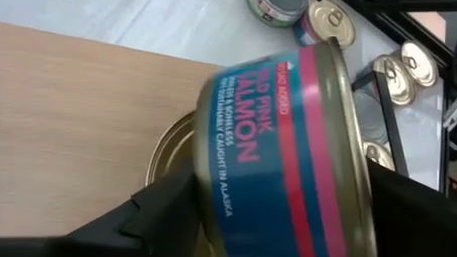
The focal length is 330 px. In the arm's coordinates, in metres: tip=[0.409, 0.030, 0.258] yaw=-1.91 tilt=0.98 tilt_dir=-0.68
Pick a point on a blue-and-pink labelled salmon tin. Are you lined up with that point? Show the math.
Blue-and-pink labelled salmon tin: pixel (283, 135)
Where the gripper would land, going straight down: (275, 173)
Gap right in the picture ≈ -0.013 m (as if seen from straight overhead; perspective puts the point's pixel right of the landing spot)
Gap up in the picture ≈ -0.001 m
Picture right, in the arm's axes = (cos(yaw), sin(yaw)) = (cos(-1.91), sin(-1.91)) = (-0.333, -0.943)
Picture up, in the arm's axes = (-sin(yaw), cos(yaw)) = (0.943, -0.333)
Move = gap right × picture right + gap up × picture up = -0.013 × (-0.333, -0.943) + (-0.001) × (0.943, -0.333) = (0.003, 0.013) m
Target = tip + move = (0.409, 0.030) + (0.003, 0.013) = (0.412, 0.043) m
Length of the move = √(0.003² + 0.013²) = 0.013 m
Lined up (within 0.02 m)? 0.013 < 0.02, so yes
